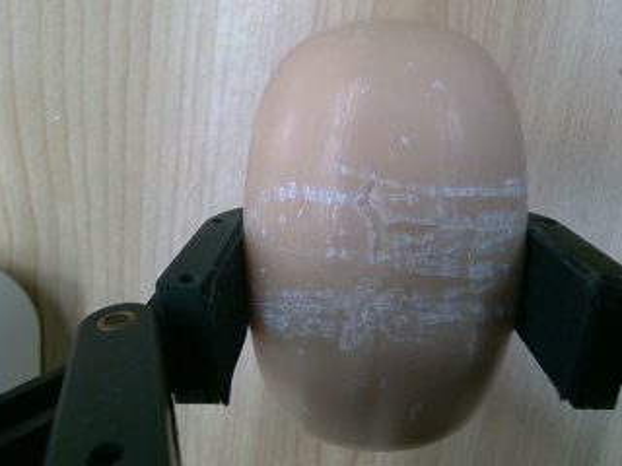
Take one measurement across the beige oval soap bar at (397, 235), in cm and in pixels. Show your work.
True span ~ 5.1 cm
Opposite edges: (245, 235), (523, 235)
Span in pixels = 523 - 245 = 278 px
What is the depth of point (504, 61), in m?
0.121
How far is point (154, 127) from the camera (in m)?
0.130
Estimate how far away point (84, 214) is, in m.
0.137
